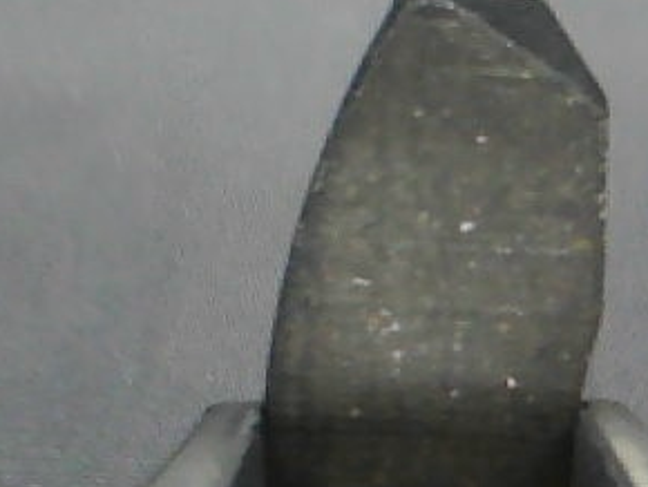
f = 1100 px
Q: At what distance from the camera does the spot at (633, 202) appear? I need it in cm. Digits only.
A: 43.0
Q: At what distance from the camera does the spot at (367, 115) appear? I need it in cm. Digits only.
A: 11.8
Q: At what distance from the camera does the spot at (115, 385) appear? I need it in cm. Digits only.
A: 38.2
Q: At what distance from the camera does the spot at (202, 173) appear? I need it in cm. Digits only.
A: 45.2
